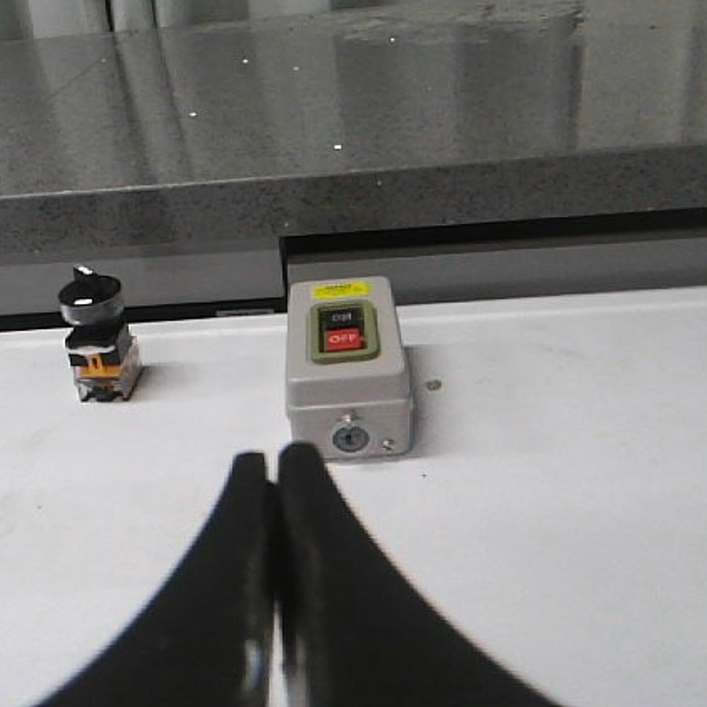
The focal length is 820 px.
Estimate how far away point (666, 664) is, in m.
0.284
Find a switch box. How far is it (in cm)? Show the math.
Pixel: (350, 405)
Endpoints: (285, 373), (407, 365)
Apparent size = √((407 − 285)² + (373 − 365)²) = 122 px
Physical size ≈ 5.6 cm
Depth = focal length × physical size / apparent size = 820 × 5.6 / 122 = 37.6 cm
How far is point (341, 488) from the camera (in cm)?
38.0
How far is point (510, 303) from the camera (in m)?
0.514
